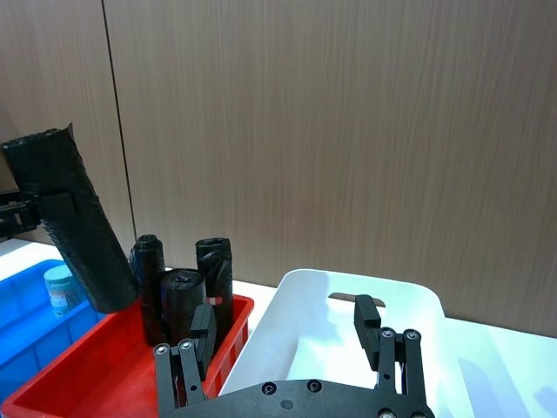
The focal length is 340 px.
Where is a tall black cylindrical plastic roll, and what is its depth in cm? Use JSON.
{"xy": [45, 163], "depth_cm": 24.3}
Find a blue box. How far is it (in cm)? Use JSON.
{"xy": [28, 344], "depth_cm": 39.6}
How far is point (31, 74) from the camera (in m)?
0.687
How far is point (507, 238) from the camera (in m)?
0.488
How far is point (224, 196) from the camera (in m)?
0.626
